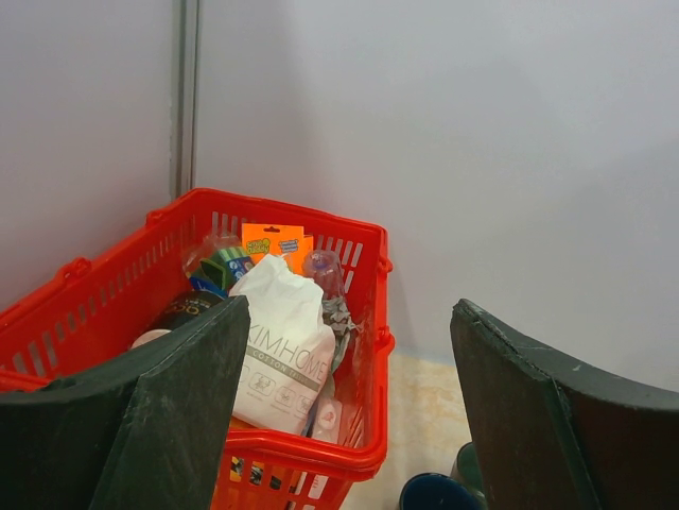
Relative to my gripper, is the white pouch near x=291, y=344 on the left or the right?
left

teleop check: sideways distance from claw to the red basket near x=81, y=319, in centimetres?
26.4 to the left

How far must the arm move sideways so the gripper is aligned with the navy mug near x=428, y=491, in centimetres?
9.0 to the right

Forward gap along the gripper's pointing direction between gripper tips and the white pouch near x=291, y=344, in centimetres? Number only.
11.4

